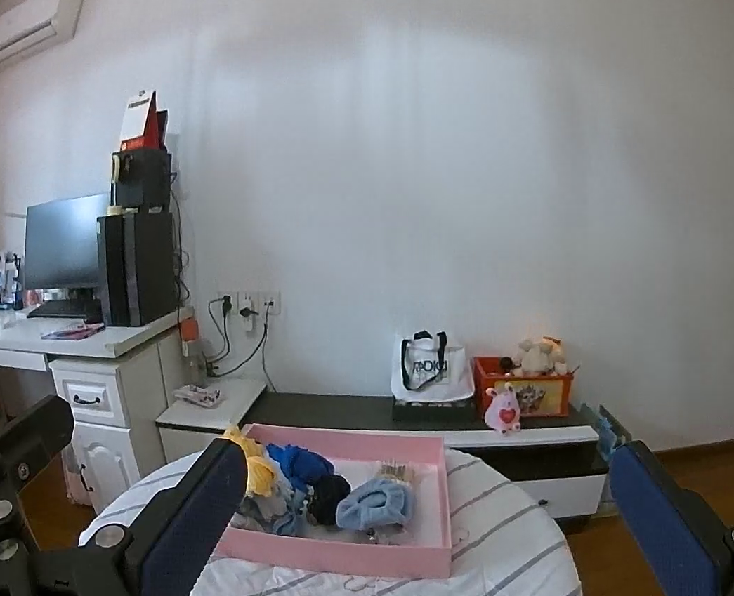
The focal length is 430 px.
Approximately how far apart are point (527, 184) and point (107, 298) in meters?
1.730

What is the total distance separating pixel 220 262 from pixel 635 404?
6.622 feet

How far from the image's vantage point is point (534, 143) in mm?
1610

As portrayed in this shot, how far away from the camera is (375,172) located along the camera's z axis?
5.540 ft

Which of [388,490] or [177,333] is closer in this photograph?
[388,490]

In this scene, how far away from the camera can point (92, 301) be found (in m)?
1.722

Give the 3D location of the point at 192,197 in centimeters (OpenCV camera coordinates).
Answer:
(-77.6, -44.3, 177.0)

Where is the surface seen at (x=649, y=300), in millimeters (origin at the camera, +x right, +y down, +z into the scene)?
(1267, -4, 1665)

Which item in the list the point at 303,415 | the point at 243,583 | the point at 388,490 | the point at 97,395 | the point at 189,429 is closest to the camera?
the point at 243,583

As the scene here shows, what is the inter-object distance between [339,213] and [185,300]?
2.605ft

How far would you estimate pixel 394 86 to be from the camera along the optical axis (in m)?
1.627

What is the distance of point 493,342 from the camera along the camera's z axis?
5.756ft

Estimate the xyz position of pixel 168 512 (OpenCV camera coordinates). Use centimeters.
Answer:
(-4.3, 4.4, 7.7)

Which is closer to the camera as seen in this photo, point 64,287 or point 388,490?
point 388,490

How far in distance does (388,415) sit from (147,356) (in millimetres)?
960

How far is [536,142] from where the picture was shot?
5.282 ft

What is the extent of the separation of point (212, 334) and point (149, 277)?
415 mm

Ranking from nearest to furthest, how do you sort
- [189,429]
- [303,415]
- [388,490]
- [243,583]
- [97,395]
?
[243,583] < [388,490] < [97,395] < [189,429] < [303,415]

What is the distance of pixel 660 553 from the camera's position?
6.7 cm

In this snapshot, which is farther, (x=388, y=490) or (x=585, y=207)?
(x=585, y=207)

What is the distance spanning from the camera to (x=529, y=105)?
62.46 inches

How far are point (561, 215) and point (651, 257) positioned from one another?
0.488 meters

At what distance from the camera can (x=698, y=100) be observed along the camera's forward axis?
4.856ft
